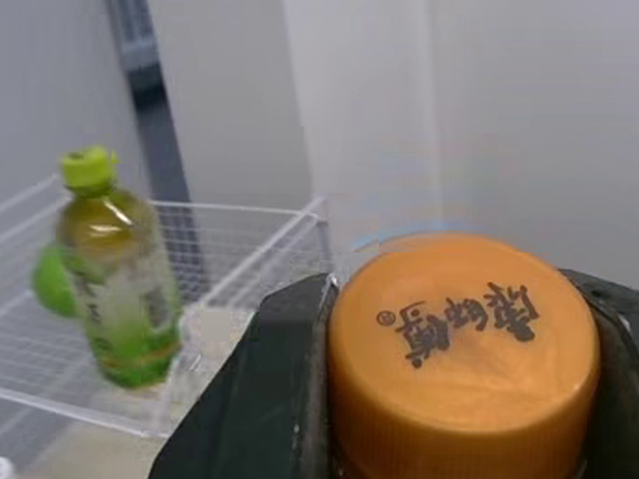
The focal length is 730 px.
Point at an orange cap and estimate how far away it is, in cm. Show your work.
Pixel: (461, 381)
Edges: (328, 364), (589, 417)
Span in pixels = √((589 - 328)² + (417 - 364)²) = 266 px
Real span ≈ 2.7 cm
Distance = focal length × real span / span in pixels = 730 × 2.7 / 266 = 7.4 cm
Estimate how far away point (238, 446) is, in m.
0.062
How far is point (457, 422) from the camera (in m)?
0.069
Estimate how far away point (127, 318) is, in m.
0.462
